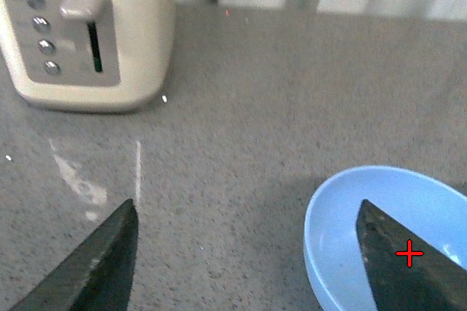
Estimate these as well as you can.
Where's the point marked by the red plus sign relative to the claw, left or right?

Right

